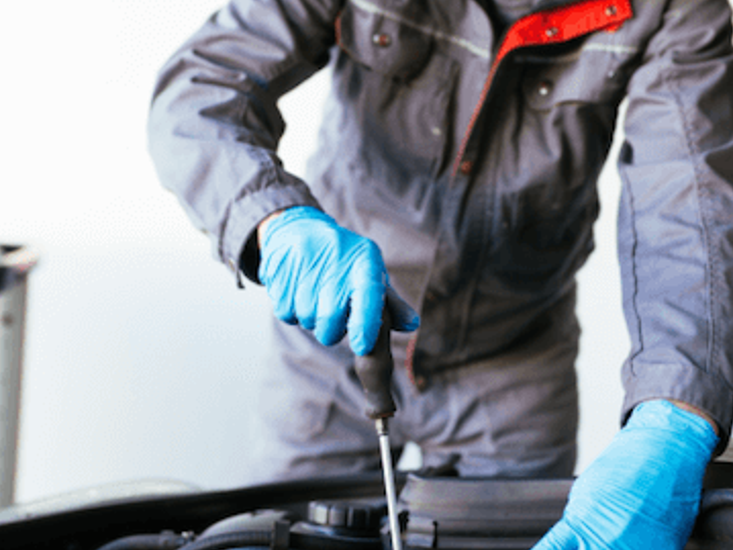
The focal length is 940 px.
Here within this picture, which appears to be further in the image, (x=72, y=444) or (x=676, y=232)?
(x=72, y=444)

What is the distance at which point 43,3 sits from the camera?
105 inches

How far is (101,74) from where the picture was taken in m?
2.71

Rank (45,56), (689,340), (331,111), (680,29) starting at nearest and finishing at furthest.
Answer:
(689,340)
(680,29)
(331,111)
(45,56)

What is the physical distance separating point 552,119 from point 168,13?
155 centimetres

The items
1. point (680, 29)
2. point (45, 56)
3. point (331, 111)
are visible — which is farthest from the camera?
point (45, 56)

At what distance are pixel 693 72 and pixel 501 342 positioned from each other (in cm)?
56

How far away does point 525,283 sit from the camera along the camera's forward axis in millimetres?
1663

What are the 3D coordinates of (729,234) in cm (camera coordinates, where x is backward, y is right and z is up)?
(-122, 47, 5)

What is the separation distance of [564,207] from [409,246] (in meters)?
0.27

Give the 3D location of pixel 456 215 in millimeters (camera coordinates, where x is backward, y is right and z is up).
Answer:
(-1544, 146, 96)

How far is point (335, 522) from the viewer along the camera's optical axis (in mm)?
1052

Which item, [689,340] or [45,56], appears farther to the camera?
[45,56]

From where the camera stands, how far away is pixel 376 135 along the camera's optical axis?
5.15ft

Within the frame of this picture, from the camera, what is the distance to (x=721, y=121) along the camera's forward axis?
133cm

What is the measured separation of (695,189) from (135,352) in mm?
1960

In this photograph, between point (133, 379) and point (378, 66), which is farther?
point (133, 379)

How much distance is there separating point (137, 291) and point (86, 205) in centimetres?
29

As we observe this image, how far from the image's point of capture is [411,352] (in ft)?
5.33

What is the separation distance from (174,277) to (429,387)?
51.7 inches

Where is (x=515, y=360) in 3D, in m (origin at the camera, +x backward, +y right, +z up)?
(-1.71, 0.27, -0.16)

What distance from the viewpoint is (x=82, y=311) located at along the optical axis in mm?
2810

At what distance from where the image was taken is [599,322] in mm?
2778
